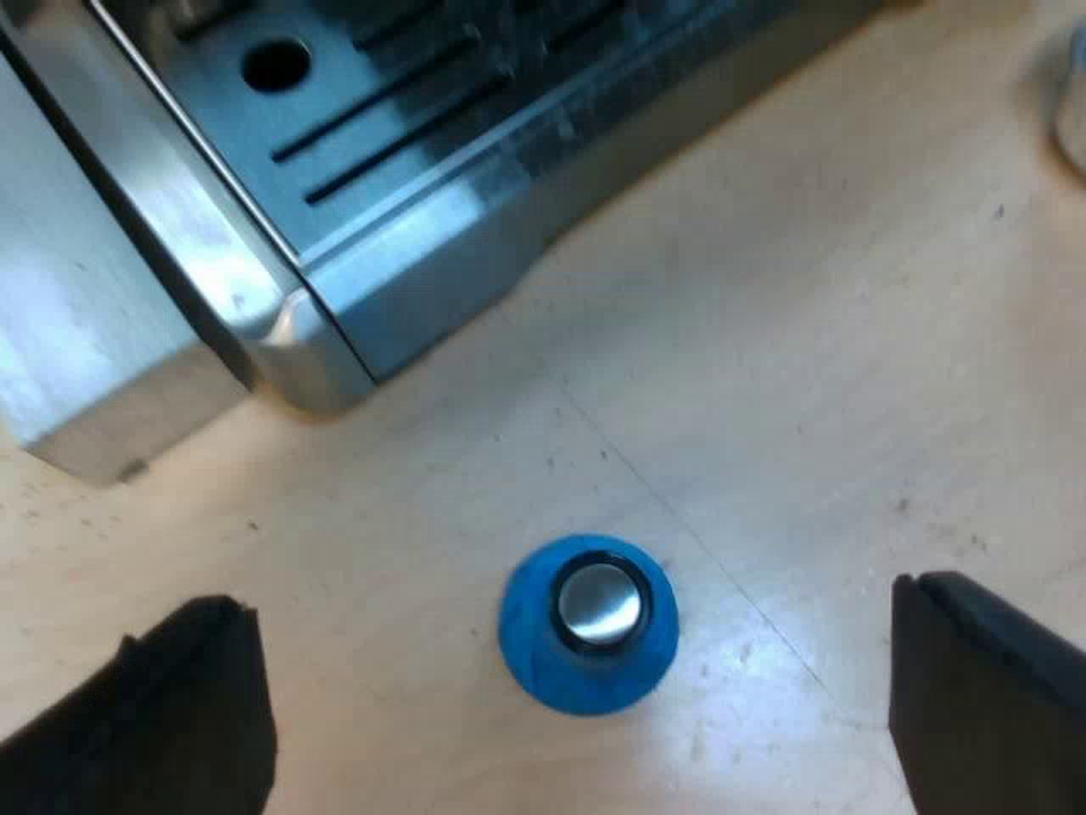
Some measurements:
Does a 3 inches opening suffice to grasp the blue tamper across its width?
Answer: yes
